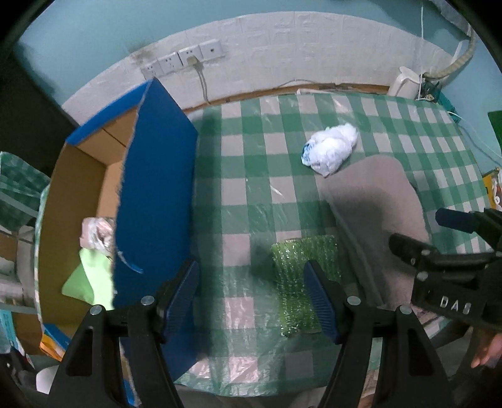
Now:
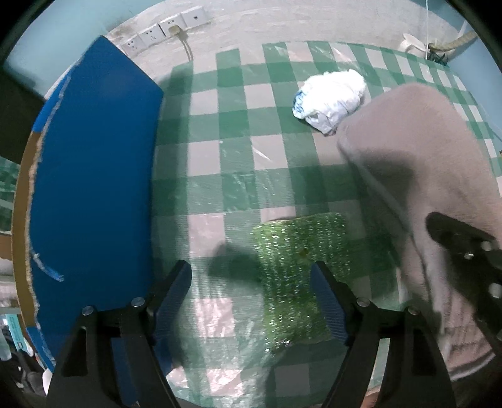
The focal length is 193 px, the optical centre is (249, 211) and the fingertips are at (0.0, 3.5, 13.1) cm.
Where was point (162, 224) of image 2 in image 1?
[201, 240]
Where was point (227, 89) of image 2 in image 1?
[250, 135]
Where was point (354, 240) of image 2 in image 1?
[343, 256]
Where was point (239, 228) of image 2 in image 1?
[261, 245]
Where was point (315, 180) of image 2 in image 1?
[315, 211]
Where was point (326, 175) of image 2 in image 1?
[323, 208]
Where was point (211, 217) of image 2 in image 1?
[240, 236]
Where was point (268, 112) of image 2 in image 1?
[282, 157]
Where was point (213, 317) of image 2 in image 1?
[238, 312]
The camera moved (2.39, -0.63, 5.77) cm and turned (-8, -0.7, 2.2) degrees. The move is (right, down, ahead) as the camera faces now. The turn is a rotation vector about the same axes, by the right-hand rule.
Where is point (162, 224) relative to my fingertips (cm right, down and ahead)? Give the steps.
Match in image 1: (201, 240)
Lens distortion: too large to triangulate
Estimated depth ≈ 15.3 cm
Right of the camera ≈ -7.4 cm
Down from the camera ≈ 1.2 cm
Offset = (right, down, depth) − fingertips = (-7.4, 1.2, 15.3) − (0.0, 3.5, 13.1) = (-7.4, -2.3, 2.2) cm
Would closing now pinch that exact spot? no
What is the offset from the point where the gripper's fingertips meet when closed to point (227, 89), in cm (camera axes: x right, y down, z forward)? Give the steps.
Match in image 1: (250, 135)
Lens distortion: too large to triangulate
Estimated depth ≈ 17.9 cm
Right of the camera ≈ -2.4 cm
Down from the camera ≈ -13.3 cm
Offset = (right, down, depth) − fingertips = (-2.4, -13.3, 17.9) − (0.0, 3.5, 13.1) = (-2.4, -16.8, 4.8) cm
Would closing now pinch that exact spot? no
